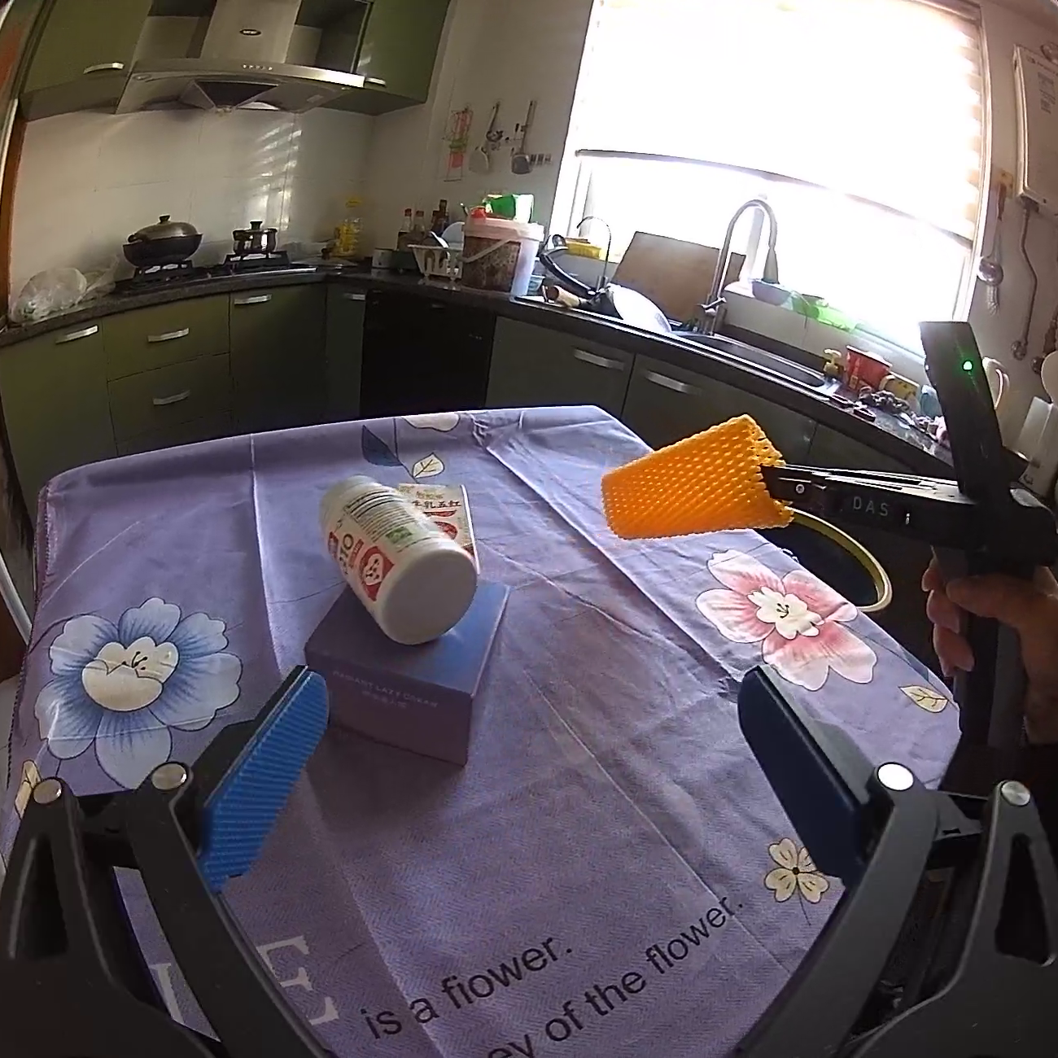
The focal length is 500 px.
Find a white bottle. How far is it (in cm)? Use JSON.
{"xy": [406, 570], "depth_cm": 18.3}
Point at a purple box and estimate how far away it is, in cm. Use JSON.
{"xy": [402, 696], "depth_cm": 19.7}
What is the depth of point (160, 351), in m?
1.229
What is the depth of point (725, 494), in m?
0.278
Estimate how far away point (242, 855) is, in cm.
6.3
